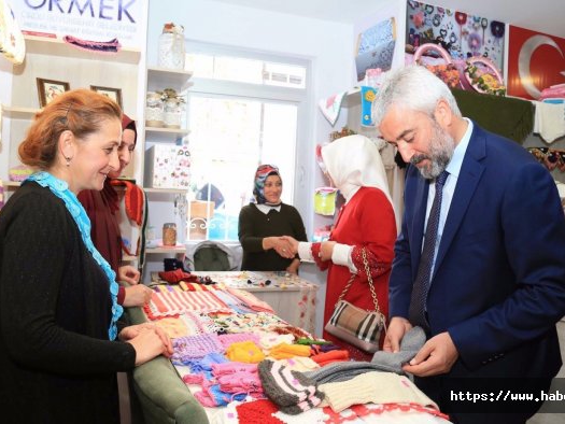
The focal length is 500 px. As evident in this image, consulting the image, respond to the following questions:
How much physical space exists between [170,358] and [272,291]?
2063 mm

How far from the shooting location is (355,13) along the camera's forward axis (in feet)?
16.7

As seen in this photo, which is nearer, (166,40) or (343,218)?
(343,218)

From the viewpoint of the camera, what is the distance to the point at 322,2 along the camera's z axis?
15.7 ft

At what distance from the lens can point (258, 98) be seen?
5.26 m

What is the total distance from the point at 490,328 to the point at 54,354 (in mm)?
1163

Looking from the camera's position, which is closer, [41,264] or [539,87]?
[41,264]

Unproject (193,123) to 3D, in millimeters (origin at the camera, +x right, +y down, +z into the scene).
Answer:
(-901, -894, 5063)

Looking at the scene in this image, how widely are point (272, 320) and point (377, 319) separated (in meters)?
0.54

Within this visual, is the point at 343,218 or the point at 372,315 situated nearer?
the point at 372,315

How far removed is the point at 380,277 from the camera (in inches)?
111

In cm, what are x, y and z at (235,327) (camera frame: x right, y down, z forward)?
(-18, 45, 193)

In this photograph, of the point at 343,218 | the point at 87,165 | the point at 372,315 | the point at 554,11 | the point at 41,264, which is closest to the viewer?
the point at 41,264

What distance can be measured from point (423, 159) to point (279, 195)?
275 cm

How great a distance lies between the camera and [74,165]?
1358mm

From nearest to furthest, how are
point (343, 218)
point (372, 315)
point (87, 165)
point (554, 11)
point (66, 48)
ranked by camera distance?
point (87, 165), point (372, 315), point (343, 218), point (66, 48), point (554, 11)

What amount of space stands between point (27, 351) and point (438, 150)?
128 cm

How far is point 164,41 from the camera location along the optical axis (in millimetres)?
3941

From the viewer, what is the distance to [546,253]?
140 centimetres

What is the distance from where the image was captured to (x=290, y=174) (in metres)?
5.46

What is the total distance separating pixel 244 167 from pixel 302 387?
13.6ft

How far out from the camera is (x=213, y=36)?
16.0 feet

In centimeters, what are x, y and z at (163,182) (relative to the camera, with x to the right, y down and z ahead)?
(-92, -23, 388)
